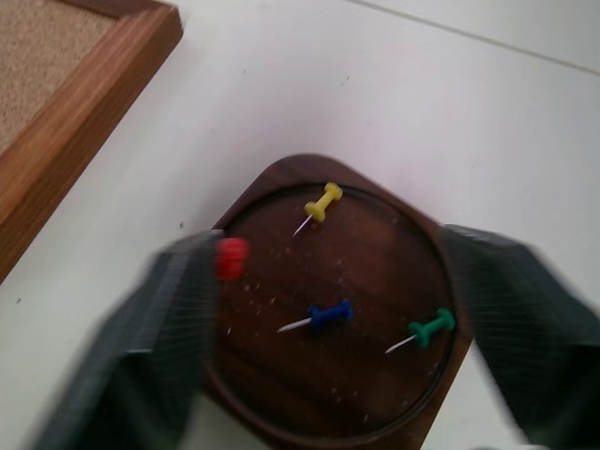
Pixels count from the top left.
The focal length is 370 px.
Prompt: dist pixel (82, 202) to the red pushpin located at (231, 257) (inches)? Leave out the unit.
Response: 2.5

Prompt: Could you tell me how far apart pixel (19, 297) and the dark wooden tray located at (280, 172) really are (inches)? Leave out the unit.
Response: 4.0

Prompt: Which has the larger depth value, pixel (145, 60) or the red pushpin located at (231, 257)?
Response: pixel (145, 60)

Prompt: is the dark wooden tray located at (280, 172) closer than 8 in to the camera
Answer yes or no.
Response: yes

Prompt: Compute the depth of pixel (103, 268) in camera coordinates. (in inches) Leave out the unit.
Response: 5.2

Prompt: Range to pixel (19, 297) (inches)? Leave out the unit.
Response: 4.9

